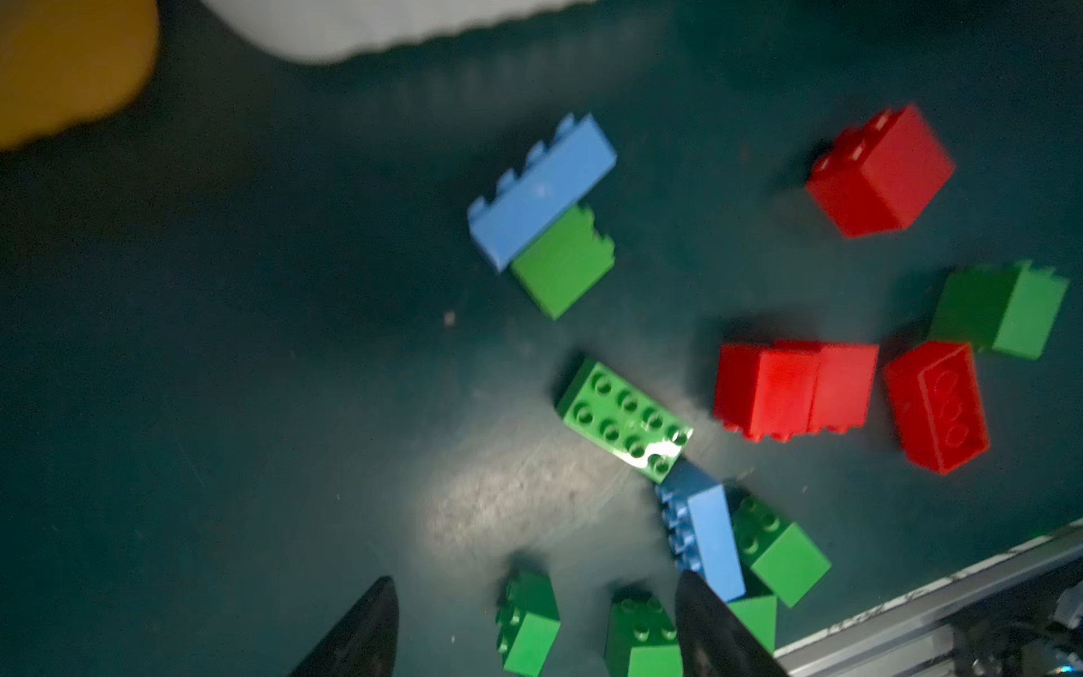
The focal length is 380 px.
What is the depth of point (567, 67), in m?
0.175
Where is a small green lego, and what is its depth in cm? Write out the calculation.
Location: (528, 619)
Endpoints: (497, 613), (556, 634)
Apparent size = √((556 - 497)² + (634 - 613)²) = 63 px
Physical size ≈ 3.3 cm
Distance from the camera = focal length · physical size / apparent size = 380 · 3.3 / 63 = 19.9 cm
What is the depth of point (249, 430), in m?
0.185
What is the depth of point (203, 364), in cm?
17.7
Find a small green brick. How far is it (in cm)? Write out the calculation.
Location: (784, 558)
Endpoints: (750, 570), (796, 525)
Apparent size = √((796 - 750)² + (570 - 525)²) = 64 px
Physical size ≈ 3.3 cm
Distance from the camera = focal length · physical size / apparent size = 380 · 3.3 / 64 = 19.6 cm
